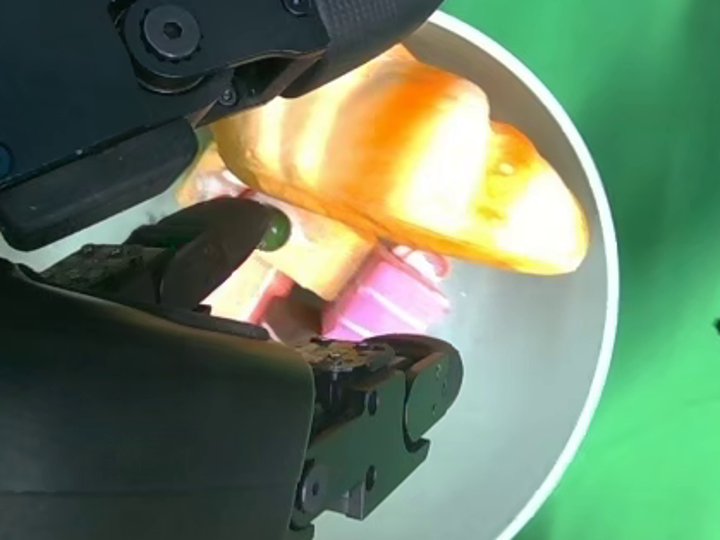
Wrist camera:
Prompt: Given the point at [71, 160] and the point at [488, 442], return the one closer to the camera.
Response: Should be the point at [71, 160].

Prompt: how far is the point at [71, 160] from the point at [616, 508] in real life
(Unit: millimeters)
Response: About 369 millimetres, straight-line.

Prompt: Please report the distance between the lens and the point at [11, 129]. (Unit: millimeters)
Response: 67 millimetres from the camera.

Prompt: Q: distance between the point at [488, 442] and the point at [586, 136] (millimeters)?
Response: That's roughly 147 millimetres.

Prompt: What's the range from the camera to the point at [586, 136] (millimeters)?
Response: 303 millimetres or so.

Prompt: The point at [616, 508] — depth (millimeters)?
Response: Maybe 371 millimetres.

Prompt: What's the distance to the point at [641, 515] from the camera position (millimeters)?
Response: The point at [641, 515] sits about 377 millimetres away.

